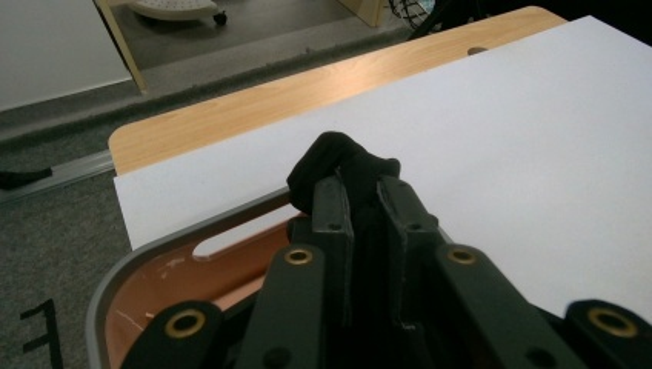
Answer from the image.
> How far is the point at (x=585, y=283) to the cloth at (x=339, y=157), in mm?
289
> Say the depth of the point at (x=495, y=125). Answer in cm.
40.8
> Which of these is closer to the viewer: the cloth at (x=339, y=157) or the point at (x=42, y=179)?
cloth at (x=339, y=157)
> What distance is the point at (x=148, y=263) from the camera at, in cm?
19.3
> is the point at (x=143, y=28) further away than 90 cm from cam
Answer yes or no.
yes
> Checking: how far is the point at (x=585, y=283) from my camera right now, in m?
0.289
